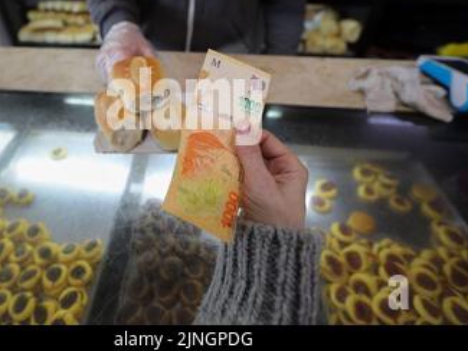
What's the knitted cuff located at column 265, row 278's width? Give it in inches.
It measures about 4.2 in.

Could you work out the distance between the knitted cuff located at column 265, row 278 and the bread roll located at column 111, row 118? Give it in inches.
Straight line: 9.7 in.

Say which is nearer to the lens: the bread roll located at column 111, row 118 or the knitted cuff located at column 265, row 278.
That's the knitted cuff.

